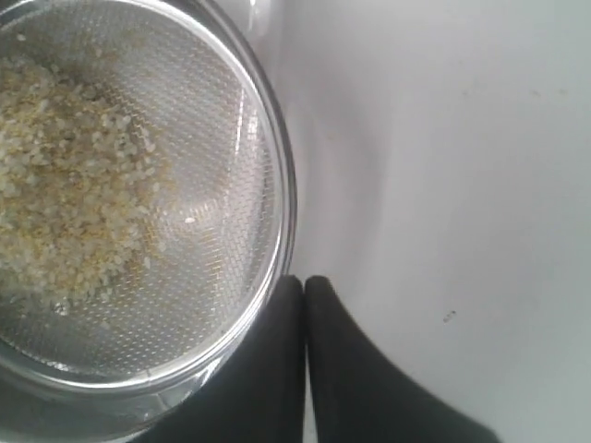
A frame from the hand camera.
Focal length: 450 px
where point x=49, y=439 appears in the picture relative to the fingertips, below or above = below
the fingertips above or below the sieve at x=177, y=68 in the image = below
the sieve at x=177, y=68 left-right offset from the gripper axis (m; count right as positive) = -0.054
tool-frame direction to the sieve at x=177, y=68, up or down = up
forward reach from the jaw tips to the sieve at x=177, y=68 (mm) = 127
